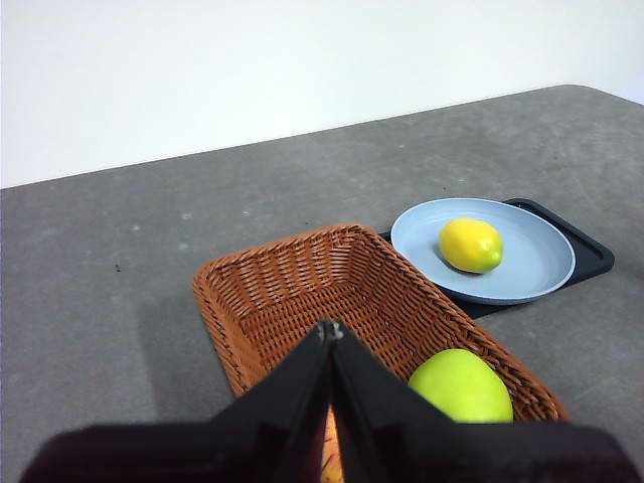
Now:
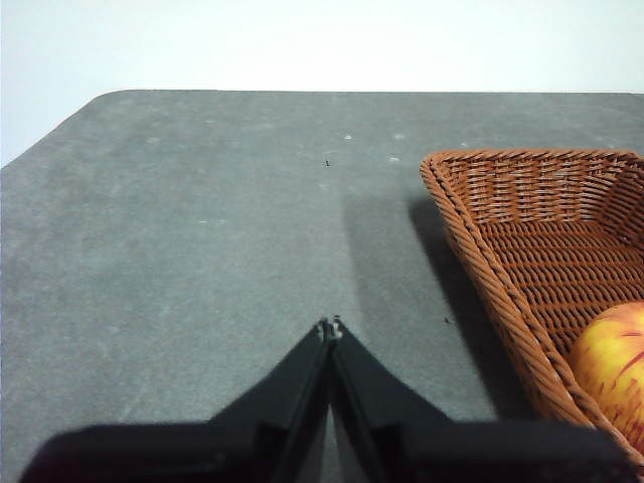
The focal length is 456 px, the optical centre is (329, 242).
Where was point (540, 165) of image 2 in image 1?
[294, 250]
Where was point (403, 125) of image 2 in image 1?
[189, 200]
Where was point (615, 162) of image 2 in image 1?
[347, 233]
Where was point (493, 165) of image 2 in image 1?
[257, 261]
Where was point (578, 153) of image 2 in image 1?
[319, 233]
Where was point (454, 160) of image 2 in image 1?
[223, 266]
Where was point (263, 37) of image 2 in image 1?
[21, 133]
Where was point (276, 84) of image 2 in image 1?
[50, 172]
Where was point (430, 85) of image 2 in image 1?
[210, 144]
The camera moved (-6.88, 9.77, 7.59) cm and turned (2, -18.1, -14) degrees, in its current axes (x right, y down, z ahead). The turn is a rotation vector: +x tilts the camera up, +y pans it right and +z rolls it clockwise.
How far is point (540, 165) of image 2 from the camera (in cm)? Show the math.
Match in image 1: (294, 250)
Lens distortion: small
With the camera's turn undone = (294, 250) rotated by (-2, 18.1, 14) degrees = (436, 275)
Disparity in y = 275 - 165 = 110 px
Pixels from centre = 275 - 242 = 33 px
Depth = (focal length * move down - pixels from centre * move ahead) / disparity = (456 * 9.77 - 33 * 7.59) / 110 = (4455.12 - 250.47) / 110 = 4204.65 / 110 = 38.2 cm
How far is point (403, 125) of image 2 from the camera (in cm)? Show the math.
Match in image 1: (189, 200)
Lens distortion: small
With the camera's turn undone = (189, 200) rotated by (-2, 18.1, 14) degrees = (348, 203)
Disparity in y = 203 - 125 = 78 px
Pixels from centre = 203 - 242 = -39 px
Depth = (focal length * move down - pixels from centre * move ahead) / disparity = (456 * 9.77 - (-39) * 7.59) / 78 = (4455.12 - (-296.01)) / 78 = 4751.13 / 78 = 60.9 cm
